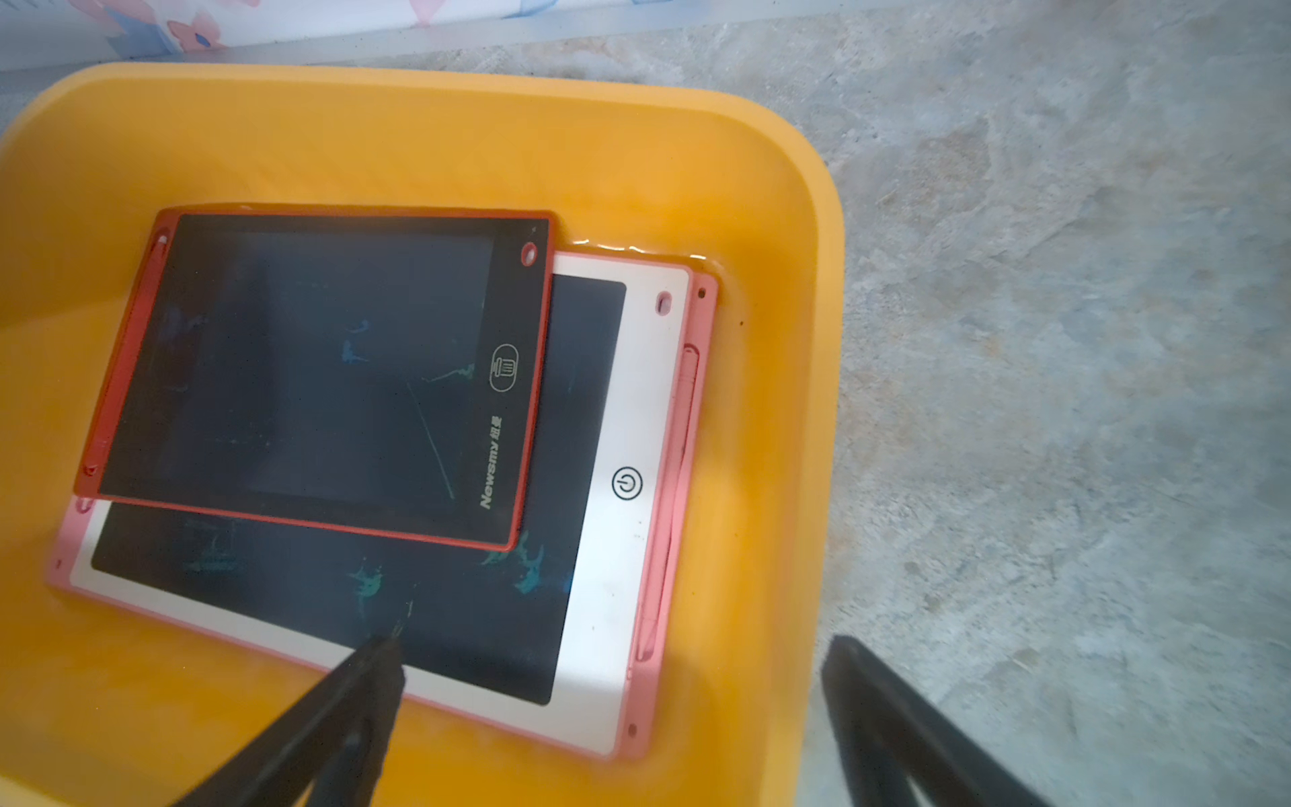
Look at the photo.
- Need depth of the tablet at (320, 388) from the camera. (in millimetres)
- It's 210 millimetres away.
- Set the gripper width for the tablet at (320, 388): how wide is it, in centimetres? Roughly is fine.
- About 14 centimetres, judging by the image.
